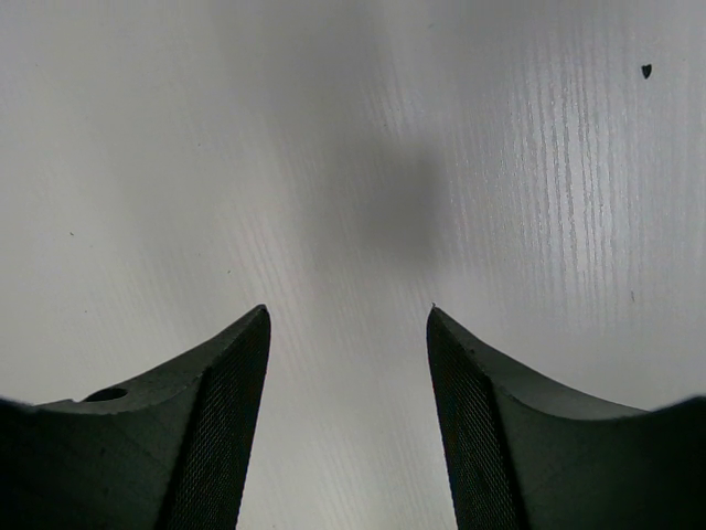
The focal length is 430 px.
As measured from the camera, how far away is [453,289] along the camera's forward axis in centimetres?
18.7

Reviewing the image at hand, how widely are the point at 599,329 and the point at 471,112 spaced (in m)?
0.105

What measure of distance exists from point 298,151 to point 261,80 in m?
0.031

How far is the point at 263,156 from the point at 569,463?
0.161 metres

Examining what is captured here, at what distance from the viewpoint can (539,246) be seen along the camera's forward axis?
0.174 m

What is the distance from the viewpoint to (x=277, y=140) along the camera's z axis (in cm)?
17.8

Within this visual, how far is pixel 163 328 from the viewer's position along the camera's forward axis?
224mm

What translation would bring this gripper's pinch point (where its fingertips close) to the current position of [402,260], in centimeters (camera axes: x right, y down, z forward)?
(2.3, -2.0, 3.7)

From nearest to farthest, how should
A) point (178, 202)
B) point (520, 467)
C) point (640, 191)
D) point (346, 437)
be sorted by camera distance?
point (520, 467)
point (640, 191)
point (178, 202)
point (346, 437)

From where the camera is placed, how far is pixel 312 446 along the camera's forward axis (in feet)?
0.765

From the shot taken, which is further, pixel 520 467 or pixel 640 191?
pixel 640 191

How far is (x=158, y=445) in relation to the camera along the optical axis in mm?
64

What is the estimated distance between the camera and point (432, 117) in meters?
0.164

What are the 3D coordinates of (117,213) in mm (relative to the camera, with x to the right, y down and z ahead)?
(-113, -24, 204)

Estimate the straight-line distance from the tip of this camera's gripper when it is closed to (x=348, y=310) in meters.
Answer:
0.051

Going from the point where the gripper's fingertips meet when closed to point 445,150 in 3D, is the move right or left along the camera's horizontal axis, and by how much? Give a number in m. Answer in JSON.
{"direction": "right", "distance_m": 0.038}

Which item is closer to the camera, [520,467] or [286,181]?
[520,467]

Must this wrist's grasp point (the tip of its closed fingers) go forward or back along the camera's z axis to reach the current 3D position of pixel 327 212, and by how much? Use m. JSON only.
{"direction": "forward", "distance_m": 0.036}

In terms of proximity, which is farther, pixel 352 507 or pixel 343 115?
pixel 352 507

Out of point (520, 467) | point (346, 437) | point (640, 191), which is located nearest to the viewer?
point (520, 467)

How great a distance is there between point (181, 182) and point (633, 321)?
203 mm

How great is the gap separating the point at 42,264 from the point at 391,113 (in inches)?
7.67

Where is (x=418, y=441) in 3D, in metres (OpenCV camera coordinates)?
(0.033, 0.090, 0.219)

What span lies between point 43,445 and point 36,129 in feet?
0.672

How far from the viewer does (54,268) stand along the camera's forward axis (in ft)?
0.732

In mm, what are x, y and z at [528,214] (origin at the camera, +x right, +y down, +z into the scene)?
(69, -20, 170)

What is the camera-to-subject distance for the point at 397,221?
18.1 cm
